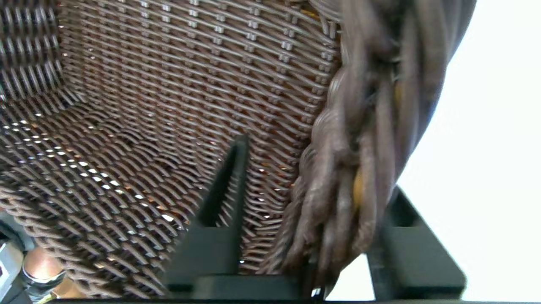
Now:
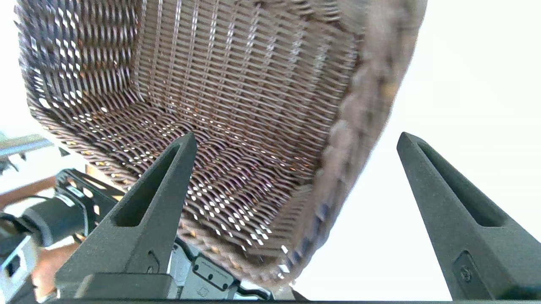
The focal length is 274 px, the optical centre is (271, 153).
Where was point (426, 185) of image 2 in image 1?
on the gripper
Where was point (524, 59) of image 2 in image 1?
out of view
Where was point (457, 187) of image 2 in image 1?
on the gripper
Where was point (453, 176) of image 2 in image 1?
on the gripper
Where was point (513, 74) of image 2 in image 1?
out of view
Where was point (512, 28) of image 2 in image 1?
out of view
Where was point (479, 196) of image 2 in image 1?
on the gripper
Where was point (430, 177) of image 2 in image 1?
on the gripper
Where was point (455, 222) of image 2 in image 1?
on the gripper
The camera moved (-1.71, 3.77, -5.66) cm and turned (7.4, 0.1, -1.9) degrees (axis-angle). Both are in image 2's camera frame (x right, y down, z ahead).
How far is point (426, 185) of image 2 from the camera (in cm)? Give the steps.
Same point in image 1: it moves with the camera, so can't triangulate
Depth by eye ≈ 9.9 cm
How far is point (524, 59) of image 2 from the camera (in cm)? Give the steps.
Same point in image 1: out of view, so can't triangulate
Depth by eye ≈ 23.8 cm
